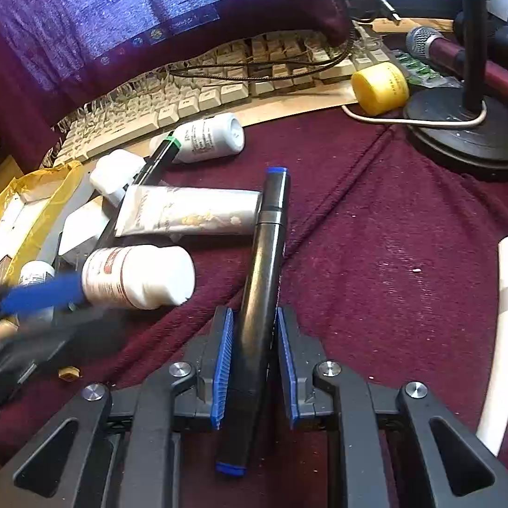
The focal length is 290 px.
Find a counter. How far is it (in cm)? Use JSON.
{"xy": [397, 269], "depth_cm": 12.3}
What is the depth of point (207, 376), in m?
0.078
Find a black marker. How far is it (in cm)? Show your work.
Pixel: (262, 288)
Endpoints: (237, 318), (273, 323)
Size in pixels = √((273 − 237)² + (323 − 318)²) = 36 px
Actual size ≈ 1.5 cm
Depth = focal length × actual size ÷ size in pixels = 290 × 1.5 ÷ 36 = 12.1 cm
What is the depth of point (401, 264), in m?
0.124
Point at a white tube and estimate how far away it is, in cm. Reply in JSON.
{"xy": [193, 213], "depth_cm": 16.1}
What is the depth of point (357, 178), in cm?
16.5
